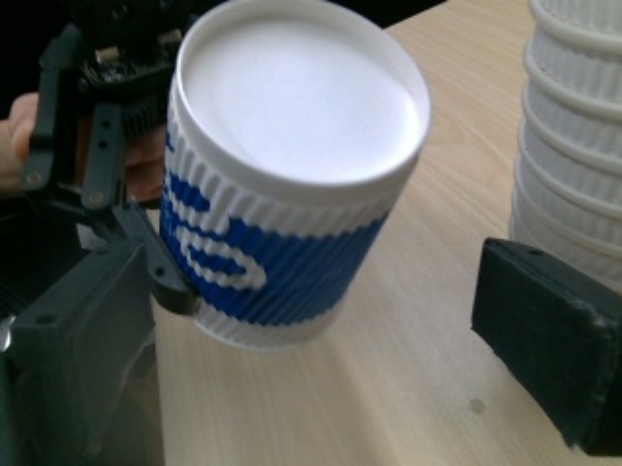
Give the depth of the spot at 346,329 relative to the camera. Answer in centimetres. 23.9 cm.
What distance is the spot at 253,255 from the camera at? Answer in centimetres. 10.9 cm.
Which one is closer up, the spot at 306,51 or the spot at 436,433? The spot at 306,51.
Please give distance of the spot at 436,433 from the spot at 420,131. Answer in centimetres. 14.6 cm.
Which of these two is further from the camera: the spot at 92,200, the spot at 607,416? The spot at 92,200.
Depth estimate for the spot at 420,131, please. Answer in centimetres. 10.5 cm.
